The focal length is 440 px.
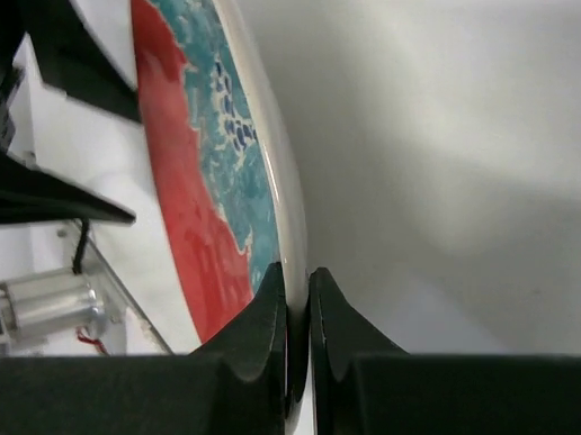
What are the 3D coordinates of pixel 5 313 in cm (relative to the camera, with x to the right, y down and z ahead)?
(-26.5, 8.9, 42.0)

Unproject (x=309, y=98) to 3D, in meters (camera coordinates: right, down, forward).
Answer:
(0.008, -0.051, 0.187)

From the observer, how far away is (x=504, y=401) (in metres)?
0.031

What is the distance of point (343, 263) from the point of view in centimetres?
18.8

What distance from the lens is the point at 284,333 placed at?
0.318ft

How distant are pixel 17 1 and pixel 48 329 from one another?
1.084 ft

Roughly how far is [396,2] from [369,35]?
1.5cm

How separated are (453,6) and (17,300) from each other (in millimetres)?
451

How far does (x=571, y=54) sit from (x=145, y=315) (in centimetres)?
35.7

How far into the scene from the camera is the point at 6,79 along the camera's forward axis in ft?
0.784

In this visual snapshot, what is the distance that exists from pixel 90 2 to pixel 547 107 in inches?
14.56

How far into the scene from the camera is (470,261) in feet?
0.466

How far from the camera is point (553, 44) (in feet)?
0.369

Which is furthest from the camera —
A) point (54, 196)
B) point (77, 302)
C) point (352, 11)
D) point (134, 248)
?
point (77, 302)

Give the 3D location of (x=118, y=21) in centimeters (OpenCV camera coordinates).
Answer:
(-12.6, -14.4, 32.7)

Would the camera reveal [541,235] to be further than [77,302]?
No

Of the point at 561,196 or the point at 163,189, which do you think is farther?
the point at 163,189

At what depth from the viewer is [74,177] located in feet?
1.576

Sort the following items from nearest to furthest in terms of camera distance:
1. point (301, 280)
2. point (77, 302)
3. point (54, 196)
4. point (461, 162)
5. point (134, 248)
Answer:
point (301, 280), point (461, 162), point (54, 196), point (134, 248), point (77, 302)

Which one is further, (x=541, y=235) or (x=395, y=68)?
(x=395, y=68)

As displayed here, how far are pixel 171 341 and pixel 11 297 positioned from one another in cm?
19.1

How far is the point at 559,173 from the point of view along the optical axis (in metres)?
0.117

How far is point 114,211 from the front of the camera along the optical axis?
25.4 centimetres
